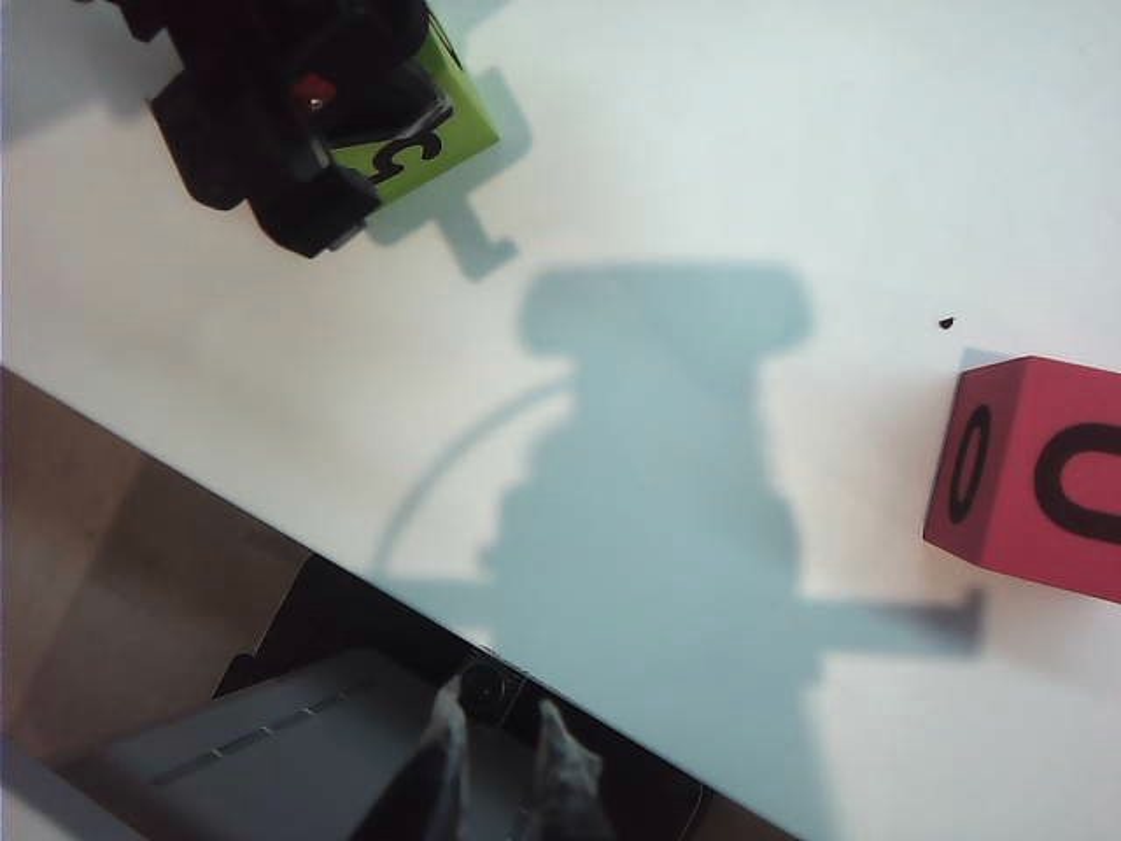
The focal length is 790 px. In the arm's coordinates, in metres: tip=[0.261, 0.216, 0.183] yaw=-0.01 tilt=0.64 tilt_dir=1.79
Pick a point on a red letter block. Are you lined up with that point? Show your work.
Red letter block: at (1025, 503)
Spot straight below the gripper: (630, 576)
Error right in the picture ≈ 0.095 m
Error up in the picture ≈ 0.026 m
Picture right, in the arm's axes = (cos(yaw), sin(yaw)) = (cos(-0.01), sin(-0.01)) = (1.000, -0.010)
Picture up, in the arm's axes = (-sin(yaw), cos(yaw)) = (0.010, 1.000)
Move = error right × picture right + error up × picture up = 0.095 × (1.000, -0.010) + 0.026 × (0.010, 1.000) = (0.095, 0.025) m
Goal = tip + move = (0.261, 0.216) + (0.095, 0.025) = (0.356, 0.241) m
Distance to move = √(0.095² + 0.025²) = 0.098 m
Lined up (within 0.02 m)? 0.098 ≥ 0.02, so no
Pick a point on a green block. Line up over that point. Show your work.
Green block: at (417, 158)
Spot straight below the gripper: (630, 576)
Error right in the picture ≈ -0.064 m
Error up in the picture ≈ 0.125 m
Picture right, in the arm's axes = (cos(yaw), sin(yaw)) = (cos(-0.01), sin(-0.01)) = (1.000, -0.010)
Picture up, in the arm's axes = (-sin(yaw), cos(yaw)) = (0.010, 1.000)
Move = error right × picture right + error up × picture up = -0.064 × (1.000, -0.010) + 0.125 × (0.010, 1.000) = (-0.063, 0.126) m
Goal = tip + move = (0.261, 0.216) + (-0.063, 0.126) = (0.198, 0.342) m
Distance to move = √((-0.063)² + 0.126²) = 0.141 m
Lined up already (within 0.02 m)? 0.141 ≥ 0.02, so no
